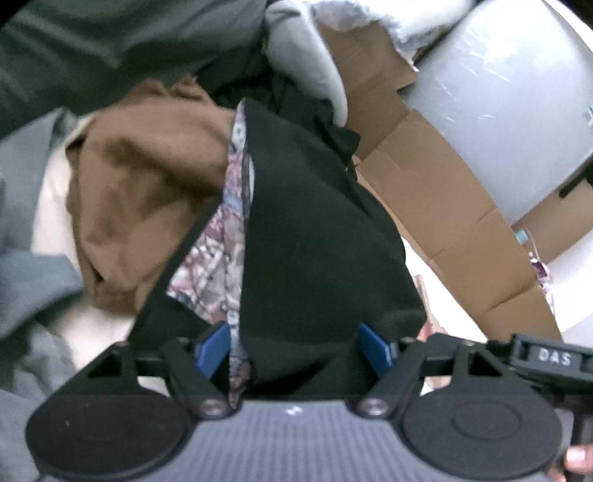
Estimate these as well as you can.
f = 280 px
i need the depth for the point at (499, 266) 0.532 m
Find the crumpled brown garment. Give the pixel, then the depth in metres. (141, 200), 0.210 m
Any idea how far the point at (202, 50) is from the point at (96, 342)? 0.387 m
